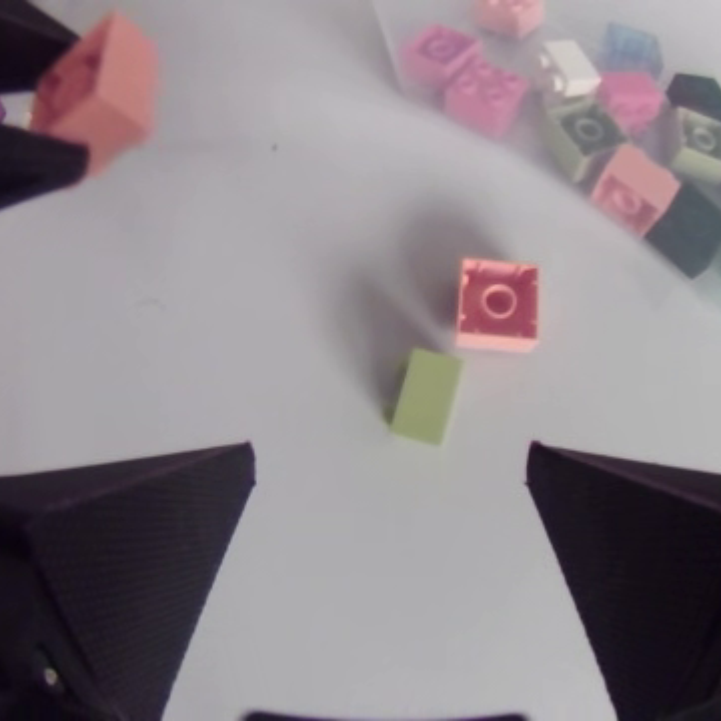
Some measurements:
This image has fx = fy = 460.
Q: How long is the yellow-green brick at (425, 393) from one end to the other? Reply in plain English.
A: The span of the yellow-green brick at (425, 393) along its longest direction is 31 millimeters.
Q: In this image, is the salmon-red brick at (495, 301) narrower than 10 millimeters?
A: nope
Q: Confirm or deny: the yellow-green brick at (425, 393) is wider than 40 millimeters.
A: nope
